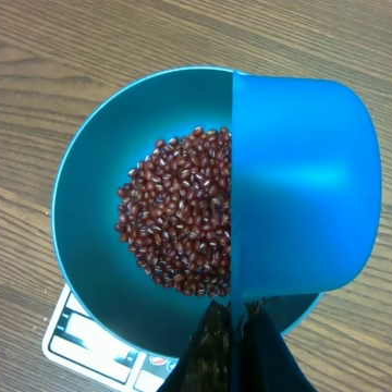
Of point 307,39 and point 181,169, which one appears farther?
point 307,39

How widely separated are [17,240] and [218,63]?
0.753 feet

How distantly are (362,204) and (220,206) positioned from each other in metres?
0.162

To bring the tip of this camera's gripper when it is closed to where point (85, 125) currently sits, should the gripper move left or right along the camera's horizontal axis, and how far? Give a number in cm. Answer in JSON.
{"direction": "left", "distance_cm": 7.6}

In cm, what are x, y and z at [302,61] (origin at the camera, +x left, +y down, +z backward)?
(-9.6, -12.1, -30.7)

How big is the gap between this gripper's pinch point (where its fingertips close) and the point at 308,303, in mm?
109

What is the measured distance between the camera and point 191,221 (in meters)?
0.252

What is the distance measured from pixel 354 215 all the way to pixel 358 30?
0.935 feet

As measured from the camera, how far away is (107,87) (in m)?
0.324

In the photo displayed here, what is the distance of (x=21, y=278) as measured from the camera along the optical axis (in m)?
0.316

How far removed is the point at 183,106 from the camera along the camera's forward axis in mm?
244

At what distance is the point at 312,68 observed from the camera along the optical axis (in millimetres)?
305

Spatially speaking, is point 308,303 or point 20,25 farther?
point 20,25

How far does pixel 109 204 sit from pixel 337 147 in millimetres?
195

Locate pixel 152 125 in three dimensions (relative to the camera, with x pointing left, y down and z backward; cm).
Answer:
(3.0, -4.9, -25.3)

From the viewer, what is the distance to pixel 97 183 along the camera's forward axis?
0.805 ft

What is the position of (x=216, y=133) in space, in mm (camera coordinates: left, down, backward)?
(-15, -46, -260)

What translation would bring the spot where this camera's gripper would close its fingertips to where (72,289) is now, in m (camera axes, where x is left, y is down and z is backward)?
(0.080, 0.017, -0.111)

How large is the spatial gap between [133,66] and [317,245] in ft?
0.918

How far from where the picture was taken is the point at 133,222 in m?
0.262

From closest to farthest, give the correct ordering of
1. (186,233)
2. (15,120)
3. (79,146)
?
(79,146) → (186,233) → (15,120)

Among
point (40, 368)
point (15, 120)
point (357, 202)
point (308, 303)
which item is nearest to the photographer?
point (357, 202)

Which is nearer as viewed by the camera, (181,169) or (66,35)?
(181,169)

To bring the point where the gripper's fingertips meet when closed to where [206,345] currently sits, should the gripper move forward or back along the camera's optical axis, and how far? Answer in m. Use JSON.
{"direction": "back", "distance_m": 0.025}

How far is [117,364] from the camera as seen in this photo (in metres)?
0.284

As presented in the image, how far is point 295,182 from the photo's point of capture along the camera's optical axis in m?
0.089

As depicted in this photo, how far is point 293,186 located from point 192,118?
6.94 inches
